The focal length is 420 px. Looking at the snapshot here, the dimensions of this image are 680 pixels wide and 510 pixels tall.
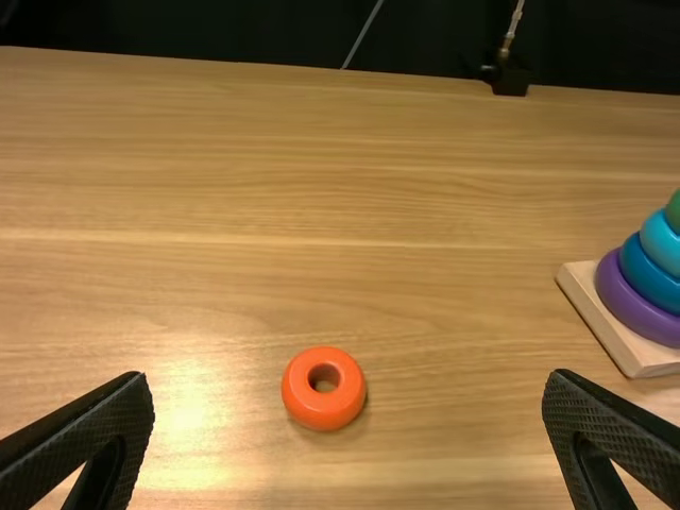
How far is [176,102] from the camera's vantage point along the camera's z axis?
45.6 cm

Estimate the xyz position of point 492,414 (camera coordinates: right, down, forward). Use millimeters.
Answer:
(81, 88, 225)

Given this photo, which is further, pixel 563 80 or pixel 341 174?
pixel 563 80

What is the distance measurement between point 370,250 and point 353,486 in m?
0.164

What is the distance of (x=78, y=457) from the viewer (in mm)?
61

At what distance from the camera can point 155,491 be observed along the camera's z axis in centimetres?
18.4

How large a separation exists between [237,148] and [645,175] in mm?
423

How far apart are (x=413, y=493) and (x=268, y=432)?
7.5 centimetres

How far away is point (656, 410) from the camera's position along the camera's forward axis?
0.235 m

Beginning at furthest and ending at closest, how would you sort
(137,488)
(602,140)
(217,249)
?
(602,140) > (217,249) > (137,488)

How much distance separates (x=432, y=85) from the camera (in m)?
0.557

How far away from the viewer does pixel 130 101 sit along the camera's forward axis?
448 mm

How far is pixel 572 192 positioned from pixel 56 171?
1.520ft

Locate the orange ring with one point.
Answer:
(324, 390)

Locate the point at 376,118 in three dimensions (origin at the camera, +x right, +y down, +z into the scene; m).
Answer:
(0.037, -0.152, 0.470)

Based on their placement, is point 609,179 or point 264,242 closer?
point 264,242

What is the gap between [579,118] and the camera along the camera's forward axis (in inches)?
20.68

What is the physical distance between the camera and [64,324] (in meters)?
0.241
